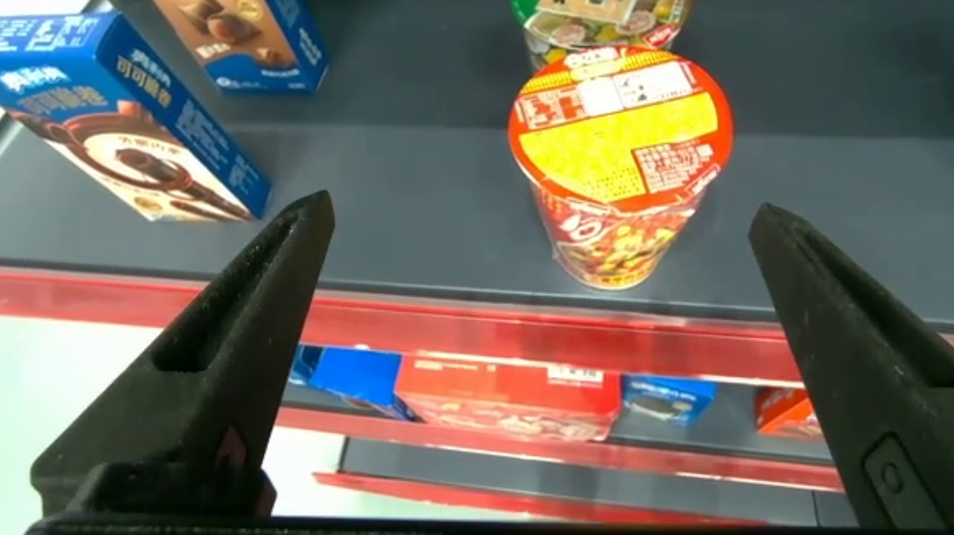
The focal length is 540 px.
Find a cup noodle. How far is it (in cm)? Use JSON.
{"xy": [621, 117], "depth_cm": 23.0}
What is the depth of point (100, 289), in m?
0.362
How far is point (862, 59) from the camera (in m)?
0.376
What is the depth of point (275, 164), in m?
0.388
